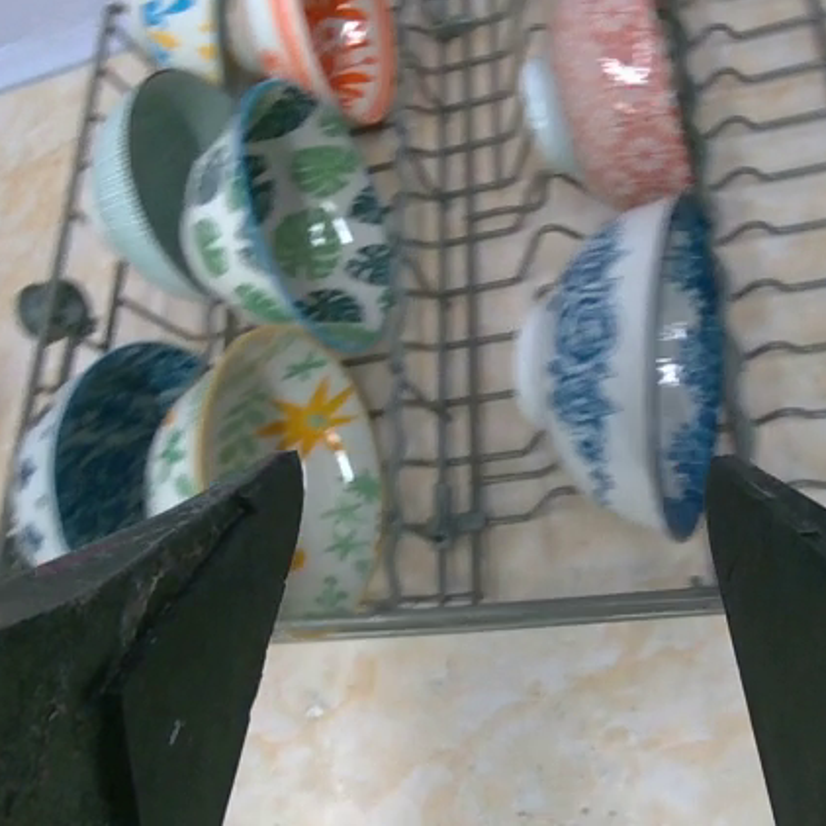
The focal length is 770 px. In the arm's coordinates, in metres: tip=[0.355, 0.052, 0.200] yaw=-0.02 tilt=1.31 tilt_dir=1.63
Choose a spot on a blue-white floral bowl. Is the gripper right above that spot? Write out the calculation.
Blue-white floral bowl: at (621, 351)
Where the gripper would land: (644, 594)
Offset right in the image ~ 0.015 m (measured in the arm's xy plane; from this camera angle, the point appears left of the landing spot)
Offset up in the image ~ 0.049 m
Image right, in the arm's axes = (cos(yaw), sin(yaw)) = (cos(-0.02), sin(-0.02)) = (1.000, -0.020)
Image up, in the arm's axes = (-sin(yaw), cos(yaw)) = (0.020, 1.000)
Move = offset right * image right + offset up * image up = 0.015 * (1.000, -0.020) + 0.049 * (0.020, 1.000) = (0.016, 0.049) m
New position = tip + move = (0.355, 0.052) + (0.016, 0.049) = (0.371, 0.101) m
Distance to move = sqrt(0.016**2 + 0.049**2) = 0.052 m
Lined up (within 0.02 m)? 0.052 >= 0.02, so no
